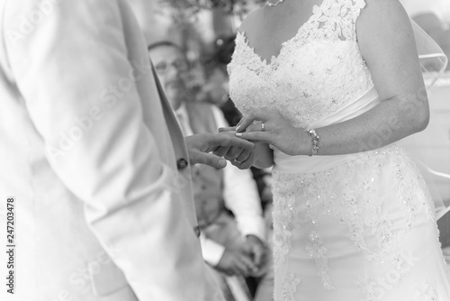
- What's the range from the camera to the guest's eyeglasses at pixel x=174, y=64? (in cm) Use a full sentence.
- The range from the camera to the guest's eyeglasses at pixel x=174, y=64 is 318.8 cm.
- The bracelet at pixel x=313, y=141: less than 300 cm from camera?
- yes
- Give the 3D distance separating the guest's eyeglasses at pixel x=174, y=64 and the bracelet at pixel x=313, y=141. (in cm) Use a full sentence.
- The straight-line distance between the guest's eyeglasses at pixel x=174, y=64 and the bracelet at pixel x=313, y=141 is 129.0 cm.
